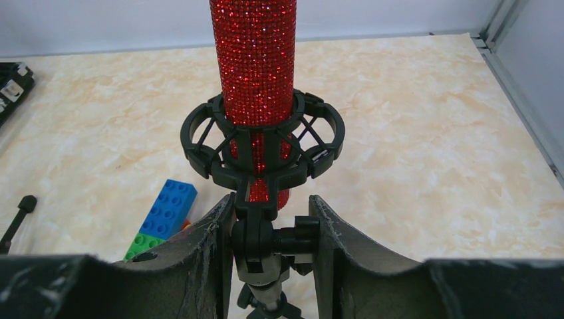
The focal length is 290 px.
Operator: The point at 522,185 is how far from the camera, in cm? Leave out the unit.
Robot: 33.7
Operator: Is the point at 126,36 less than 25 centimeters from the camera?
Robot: no
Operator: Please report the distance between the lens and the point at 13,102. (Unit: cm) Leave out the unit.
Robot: 46.5
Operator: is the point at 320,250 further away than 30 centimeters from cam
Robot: no
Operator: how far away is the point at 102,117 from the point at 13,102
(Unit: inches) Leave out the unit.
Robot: 6.3
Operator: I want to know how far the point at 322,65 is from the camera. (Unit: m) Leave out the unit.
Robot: 0.483
